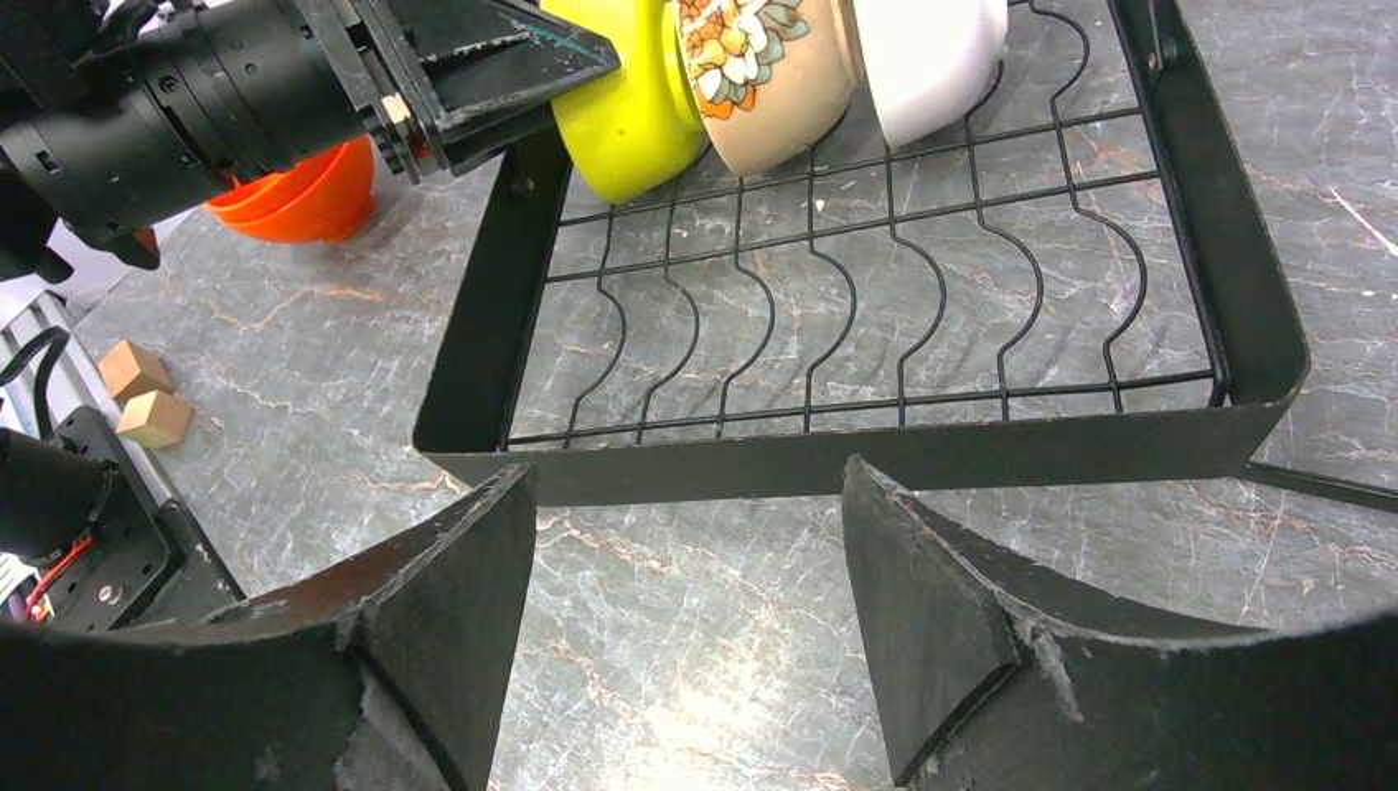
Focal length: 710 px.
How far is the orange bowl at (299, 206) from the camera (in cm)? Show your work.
Actual size ≈ 8.5 cm
Edge pixels: (242, 233), (372, 179)
Size in pixels = √((372 − 242)² + (233 − 179)²) = 141 px
Distance from the camera = focal length × actual size / size in pixels = 710 × 8.5 / 141 = 42.8 cm
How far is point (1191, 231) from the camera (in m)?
0.274
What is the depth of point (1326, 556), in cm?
21.7
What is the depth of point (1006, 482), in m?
0.255
